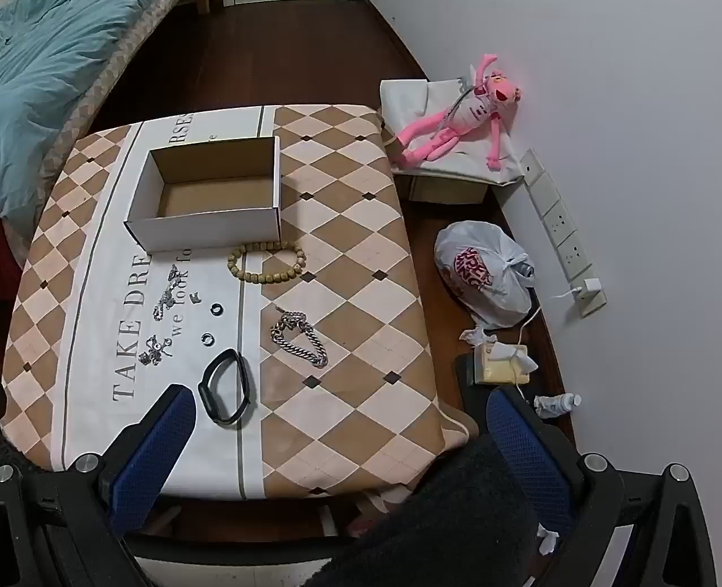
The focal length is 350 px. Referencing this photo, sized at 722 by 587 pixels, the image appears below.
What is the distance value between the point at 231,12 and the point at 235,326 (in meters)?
2.332

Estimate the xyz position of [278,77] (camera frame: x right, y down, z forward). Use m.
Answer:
(-0.345, -0.929, 1.262)

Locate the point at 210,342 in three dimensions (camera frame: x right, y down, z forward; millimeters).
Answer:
(-160, 53, 346)

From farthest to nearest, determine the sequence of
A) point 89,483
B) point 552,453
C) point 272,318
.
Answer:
1. point 272,318
2. point 552,453
3. point 89,483

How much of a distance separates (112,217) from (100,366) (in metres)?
0.214

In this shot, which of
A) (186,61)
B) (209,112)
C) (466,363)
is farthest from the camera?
(186,61)

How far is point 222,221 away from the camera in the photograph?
34.9 centimetres

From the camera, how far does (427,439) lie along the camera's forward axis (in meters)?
0.336

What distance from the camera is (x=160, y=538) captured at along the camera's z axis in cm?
28.8

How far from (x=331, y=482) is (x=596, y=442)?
690 mm

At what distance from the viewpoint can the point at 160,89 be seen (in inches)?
46.08

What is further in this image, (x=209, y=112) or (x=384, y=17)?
(x=384, y=17)

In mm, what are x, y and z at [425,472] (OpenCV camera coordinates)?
(70, 189, 333)

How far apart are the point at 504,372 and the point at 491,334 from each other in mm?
137

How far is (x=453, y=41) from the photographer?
3.194 ft

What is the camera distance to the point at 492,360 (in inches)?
29.84

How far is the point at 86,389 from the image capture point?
11.67 inches

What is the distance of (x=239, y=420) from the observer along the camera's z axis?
12.54 inches

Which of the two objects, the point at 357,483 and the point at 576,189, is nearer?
the point at 357,483

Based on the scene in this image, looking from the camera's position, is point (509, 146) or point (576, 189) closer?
point (576, 189)

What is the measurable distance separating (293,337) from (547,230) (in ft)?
2.333

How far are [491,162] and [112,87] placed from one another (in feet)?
3.424

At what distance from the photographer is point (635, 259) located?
516 mm
